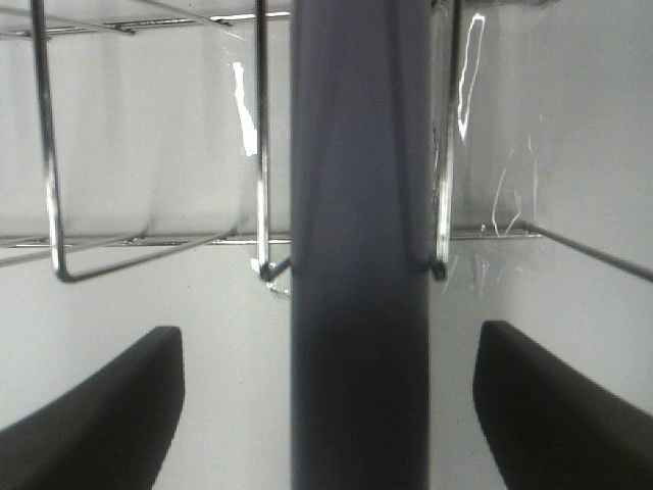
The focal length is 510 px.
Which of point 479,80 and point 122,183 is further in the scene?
point 122,183

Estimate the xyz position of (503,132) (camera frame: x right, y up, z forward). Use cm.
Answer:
(6.2, 3.4, 18.1)

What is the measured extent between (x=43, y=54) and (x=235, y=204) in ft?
0.305

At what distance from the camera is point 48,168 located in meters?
0.207

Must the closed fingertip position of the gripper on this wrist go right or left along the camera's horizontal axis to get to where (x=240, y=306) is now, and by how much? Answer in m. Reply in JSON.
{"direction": "left", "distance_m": 0.035}

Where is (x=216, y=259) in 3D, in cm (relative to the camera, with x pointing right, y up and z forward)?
(-4.4, -1.3, 20.5)

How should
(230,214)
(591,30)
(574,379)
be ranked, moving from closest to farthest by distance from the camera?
(574,379), (591,30), (230,214)

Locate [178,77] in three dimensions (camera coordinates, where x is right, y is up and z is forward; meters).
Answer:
(-0.056, 0.057, 0.193)

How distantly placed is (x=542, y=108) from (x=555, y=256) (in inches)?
2.08

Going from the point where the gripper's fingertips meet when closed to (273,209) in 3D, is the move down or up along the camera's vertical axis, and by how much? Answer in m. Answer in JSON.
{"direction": "up", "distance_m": 0.038}

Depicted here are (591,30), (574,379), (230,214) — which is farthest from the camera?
(230,214)

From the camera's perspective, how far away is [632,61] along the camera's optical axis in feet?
0.562

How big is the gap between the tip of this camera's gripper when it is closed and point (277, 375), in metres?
0.096

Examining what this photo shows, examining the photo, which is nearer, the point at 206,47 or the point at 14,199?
the point at 206,47

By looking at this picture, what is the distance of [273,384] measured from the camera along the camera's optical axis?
0.211 m

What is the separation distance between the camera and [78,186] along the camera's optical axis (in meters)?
0.207

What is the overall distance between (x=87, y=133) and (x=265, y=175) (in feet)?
0.239

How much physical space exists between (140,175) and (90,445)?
14.3 cm

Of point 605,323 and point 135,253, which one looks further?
point 135,253

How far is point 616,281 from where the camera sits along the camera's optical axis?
18.4cm

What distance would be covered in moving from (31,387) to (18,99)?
0.404ft

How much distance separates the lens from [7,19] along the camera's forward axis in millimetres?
198

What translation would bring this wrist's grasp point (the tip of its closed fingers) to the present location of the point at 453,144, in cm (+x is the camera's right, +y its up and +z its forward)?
(4.5, 6.1, 6.3)

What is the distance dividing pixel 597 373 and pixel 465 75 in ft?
0.392

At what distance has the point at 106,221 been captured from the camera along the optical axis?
208mm

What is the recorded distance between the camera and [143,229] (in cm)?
20.6

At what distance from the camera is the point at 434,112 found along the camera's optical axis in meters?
0.183
